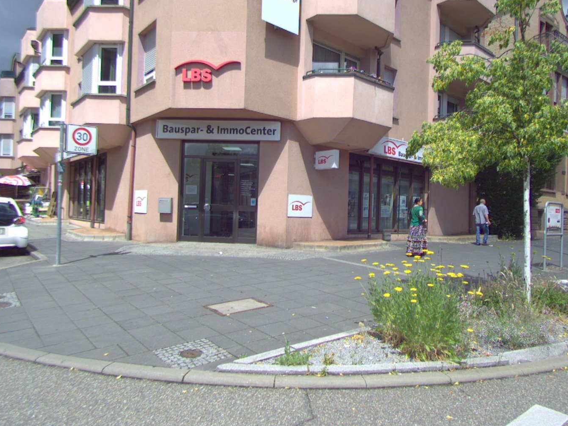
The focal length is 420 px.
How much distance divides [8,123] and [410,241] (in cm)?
3289

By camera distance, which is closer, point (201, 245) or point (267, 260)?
point (267, 260)

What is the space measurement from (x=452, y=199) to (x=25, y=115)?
23.6m

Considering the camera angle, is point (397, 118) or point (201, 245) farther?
point (397, 118)

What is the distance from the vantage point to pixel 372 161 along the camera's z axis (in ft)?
46.5

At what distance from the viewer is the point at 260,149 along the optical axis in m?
12.1

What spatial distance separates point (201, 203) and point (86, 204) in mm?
6408

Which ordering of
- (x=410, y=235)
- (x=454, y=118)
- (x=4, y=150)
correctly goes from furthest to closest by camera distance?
(x=4, y=150) → (x=410, y=235) → (x=454, y=118)

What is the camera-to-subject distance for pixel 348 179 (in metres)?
13.7

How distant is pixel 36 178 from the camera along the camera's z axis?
91.4ft

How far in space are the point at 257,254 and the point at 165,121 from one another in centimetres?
485

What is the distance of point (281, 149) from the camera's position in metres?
12.0

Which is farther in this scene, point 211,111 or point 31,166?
point 31,166

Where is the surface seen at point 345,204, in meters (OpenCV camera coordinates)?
(2.02, -0.26, 13.61)

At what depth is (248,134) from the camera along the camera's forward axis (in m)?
11.9

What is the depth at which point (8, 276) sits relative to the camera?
25.3ft

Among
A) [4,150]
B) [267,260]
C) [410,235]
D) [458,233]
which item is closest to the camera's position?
[267,260]

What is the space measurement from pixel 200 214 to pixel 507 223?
13885mm

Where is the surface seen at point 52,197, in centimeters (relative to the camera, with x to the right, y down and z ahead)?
(-1188, -77, 2170)

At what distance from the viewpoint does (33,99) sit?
2305 centimetres

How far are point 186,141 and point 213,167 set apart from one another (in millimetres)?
3750

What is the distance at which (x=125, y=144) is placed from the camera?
14091mm

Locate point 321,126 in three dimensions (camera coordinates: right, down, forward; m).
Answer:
(1.04, -2.32, 11.65)
